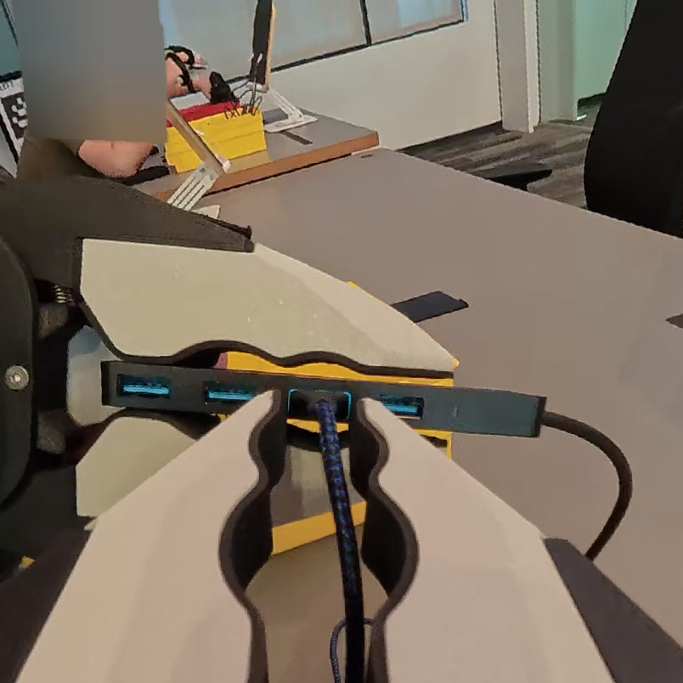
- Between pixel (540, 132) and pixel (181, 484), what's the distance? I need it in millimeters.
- 5431mm
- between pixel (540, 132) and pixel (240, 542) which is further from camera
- pixel (540, 132)
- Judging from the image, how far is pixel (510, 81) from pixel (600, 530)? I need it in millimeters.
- 5373mm
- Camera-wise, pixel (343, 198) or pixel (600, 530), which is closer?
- pixel (600, 530)
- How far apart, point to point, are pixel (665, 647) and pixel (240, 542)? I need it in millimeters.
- 56mm
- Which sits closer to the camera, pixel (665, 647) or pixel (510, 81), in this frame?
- pixel (665, 647)
